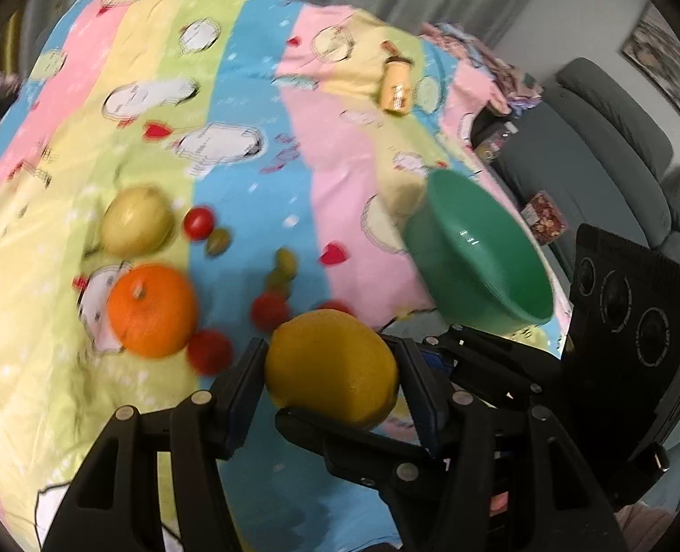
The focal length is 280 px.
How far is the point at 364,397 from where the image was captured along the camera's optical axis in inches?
3.62

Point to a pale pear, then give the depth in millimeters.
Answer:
[136,227], 159 millimeters

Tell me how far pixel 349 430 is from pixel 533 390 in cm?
9.3

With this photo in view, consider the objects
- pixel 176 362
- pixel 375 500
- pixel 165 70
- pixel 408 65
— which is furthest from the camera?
pixel 408 65

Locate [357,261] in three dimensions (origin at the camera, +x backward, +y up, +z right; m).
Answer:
(-0.251, 0.013, 0.016)

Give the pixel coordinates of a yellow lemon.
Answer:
(330, 362)

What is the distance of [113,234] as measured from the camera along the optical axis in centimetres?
15.1

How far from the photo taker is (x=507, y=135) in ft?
2.100

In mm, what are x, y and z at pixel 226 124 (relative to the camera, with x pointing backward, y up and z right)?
(-300, 197, -147)

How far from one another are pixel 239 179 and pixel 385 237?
0.499ft

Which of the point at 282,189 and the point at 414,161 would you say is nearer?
the point at 282,189

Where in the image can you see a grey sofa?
(605, 127)

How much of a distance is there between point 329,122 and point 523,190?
2.061 feet

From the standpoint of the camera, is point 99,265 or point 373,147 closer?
point 99,265

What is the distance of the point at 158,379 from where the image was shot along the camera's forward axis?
5.86 inches

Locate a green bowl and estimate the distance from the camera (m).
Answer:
[479,255], 0.354 m

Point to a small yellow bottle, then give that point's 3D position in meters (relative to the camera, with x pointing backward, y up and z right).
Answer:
(395,90), at (-0.495, 0.402, 0.123)

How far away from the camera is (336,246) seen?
0.259m

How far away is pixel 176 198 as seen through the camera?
214 mm

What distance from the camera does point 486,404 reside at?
71mm

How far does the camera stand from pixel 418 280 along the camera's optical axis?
243mm

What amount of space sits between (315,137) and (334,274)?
22.1 centimetres
